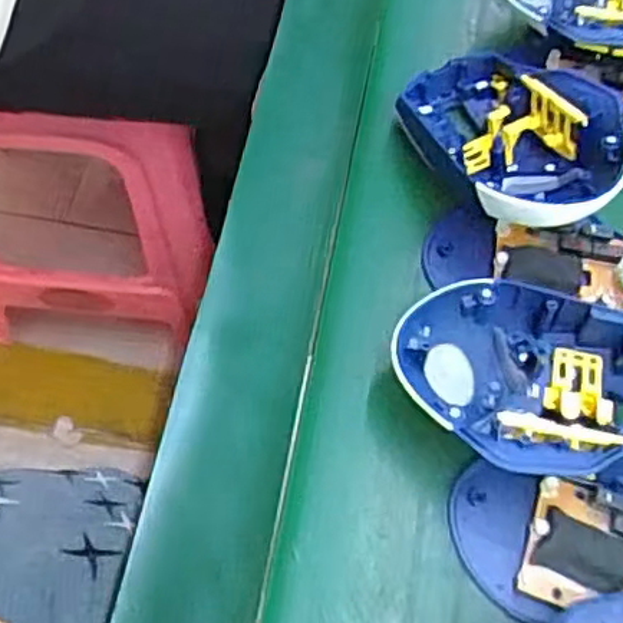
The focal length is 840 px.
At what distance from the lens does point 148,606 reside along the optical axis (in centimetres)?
30.2

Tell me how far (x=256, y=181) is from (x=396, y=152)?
0.069 m

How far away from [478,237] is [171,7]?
39.1 centimetres

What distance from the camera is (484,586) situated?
1.031 feet

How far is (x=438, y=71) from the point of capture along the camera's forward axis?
38.9 centimetres

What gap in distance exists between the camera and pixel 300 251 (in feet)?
1.202

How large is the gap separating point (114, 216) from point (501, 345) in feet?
3.008

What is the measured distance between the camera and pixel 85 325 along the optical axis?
109.5cm

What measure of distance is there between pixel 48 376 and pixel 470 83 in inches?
33.66

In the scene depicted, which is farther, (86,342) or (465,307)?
(86,342)

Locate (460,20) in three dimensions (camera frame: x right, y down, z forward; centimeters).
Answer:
(7.7, -15.0, 42.5)

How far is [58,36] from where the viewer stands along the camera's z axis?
64.5cm

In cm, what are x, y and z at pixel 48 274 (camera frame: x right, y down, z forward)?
(-30.7, -4.3, 97.2)

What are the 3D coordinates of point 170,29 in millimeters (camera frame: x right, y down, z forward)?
(-111, -221, 643)

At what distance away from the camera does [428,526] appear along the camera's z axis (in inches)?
12.71

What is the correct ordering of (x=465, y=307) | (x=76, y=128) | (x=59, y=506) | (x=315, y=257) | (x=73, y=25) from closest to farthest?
(x=465, y=307), (x=315, y=257), (x=59, y=506), (x=73, y=25), (x=76, y=128)

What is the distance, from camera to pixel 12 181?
118.2 centimetres

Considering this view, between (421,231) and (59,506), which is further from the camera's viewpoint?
(59,506)

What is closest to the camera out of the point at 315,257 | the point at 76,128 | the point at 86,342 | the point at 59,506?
the point at 315,257

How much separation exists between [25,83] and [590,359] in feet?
1.729

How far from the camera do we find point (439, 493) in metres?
0.330

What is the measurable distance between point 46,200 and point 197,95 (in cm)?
58.1

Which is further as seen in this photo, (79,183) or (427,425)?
(79,183)
